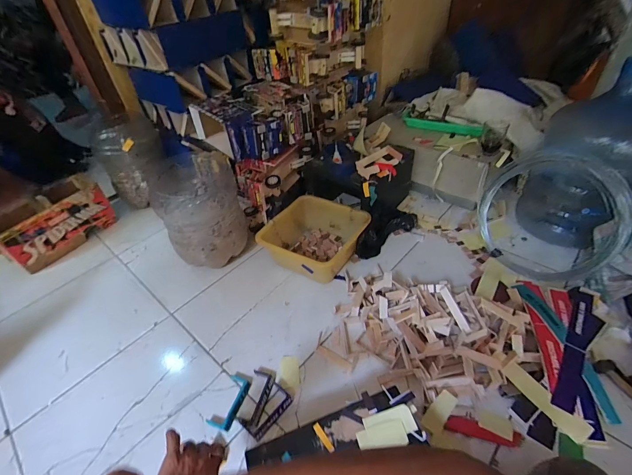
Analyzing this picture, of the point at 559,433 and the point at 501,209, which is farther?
the point at 501,209

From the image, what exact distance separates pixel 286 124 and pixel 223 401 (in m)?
0.779

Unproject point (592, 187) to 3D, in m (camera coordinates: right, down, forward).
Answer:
(0.646, -0.117, 0.753)

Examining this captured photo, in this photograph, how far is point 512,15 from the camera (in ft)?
3.839

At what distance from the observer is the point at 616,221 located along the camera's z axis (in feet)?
2.323

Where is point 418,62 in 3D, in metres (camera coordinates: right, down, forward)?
(0.432, -0.737, 1.357)

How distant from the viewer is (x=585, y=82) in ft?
3.603

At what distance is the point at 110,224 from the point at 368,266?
3.306ft

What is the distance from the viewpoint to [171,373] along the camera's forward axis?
0.781 m

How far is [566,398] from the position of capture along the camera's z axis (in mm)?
635

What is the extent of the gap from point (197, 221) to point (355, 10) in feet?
2.730

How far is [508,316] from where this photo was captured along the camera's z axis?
75.7 centimetres

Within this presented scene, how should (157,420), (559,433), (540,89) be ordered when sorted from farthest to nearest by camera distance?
(540,89) > (157,420) > (559,433)

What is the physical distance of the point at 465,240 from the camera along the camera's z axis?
1038 mm

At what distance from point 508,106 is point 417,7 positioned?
617 millimetres

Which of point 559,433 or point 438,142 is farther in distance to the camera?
point 438,142

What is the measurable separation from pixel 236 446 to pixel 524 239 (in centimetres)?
97.6

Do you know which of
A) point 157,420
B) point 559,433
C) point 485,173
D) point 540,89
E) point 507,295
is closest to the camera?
point 559,433

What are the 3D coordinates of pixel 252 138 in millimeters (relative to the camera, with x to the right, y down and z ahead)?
(-186, -290, 948)

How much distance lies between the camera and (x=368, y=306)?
32.44 inches

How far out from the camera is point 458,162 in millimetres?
1001

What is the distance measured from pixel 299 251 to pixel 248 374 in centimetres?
41.2
